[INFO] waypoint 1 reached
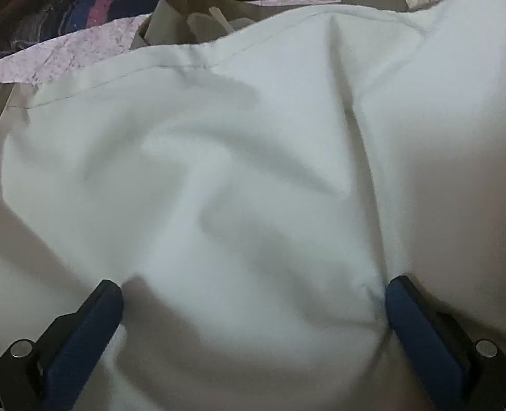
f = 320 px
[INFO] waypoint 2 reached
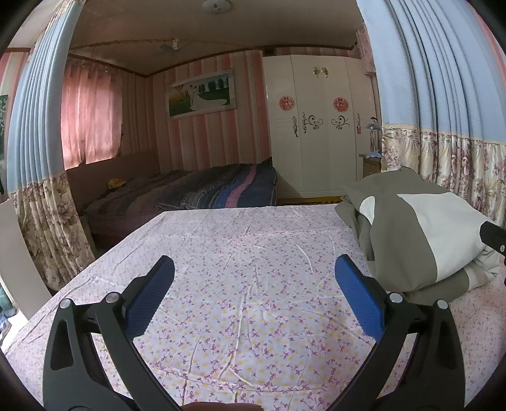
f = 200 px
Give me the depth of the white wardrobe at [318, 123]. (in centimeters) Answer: 236.2 centimeters
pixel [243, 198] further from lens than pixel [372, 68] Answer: Nope
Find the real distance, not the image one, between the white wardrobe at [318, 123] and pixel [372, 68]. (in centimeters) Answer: 119.8 centimeters
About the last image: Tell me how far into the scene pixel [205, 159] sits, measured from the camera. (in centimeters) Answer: 331.6 centimeters
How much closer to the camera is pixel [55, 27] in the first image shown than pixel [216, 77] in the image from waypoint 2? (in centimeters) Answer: 189.5 centimeters
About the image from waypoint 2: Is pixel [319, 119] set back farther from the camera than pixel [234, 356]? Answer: Yep
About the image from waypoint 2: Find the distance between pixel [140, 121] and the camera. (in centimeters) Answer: 292.5 centimeters
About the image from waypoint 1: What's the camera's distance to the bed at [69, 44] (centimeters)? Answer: 30.8 centimeters
